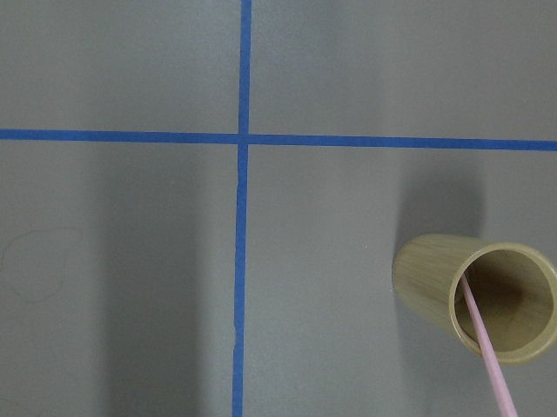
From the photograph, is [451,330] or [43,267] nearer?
[451,330]

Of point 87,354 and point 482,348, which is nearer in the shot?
point 482,348

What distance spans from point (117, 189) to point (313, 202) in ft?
0.623

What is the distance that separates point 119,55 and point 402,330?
385 mm

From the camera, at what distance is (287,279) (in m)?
0.393

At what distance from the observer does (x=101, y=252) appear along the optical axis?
38.7 cm

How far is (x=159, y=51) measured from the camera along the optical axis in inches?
15.35

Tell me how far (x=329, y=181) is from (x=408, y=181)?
0.078m

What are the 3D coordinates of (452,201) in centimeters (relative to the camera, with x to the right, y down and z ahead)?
(17.1, -0.6, 39.9)

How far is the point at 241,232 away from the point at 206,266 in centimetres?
4.7

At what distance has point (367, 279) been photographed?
39.5 cm

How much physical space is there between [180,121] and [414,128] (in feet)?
0.753

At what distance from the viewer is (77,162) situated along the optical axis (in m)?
0.387

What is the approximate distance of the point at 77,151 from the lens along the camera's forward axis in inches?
15.23

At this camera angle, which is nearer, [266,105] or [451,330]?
[451,330]

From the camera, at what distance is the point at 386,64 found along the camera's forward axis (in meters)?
0.397

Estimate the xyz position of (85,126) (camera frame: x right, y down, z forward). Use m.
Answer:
(-0.187, -0.078, 0.387)

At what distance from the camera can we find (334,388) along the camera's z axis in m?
0.393

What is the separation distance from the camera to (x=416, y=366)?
0.396 metres

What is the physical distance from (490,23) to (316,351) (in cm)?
37.0

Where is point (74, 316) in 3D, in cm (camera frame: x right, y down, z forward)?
(-19.7, 10.5, 38.6)
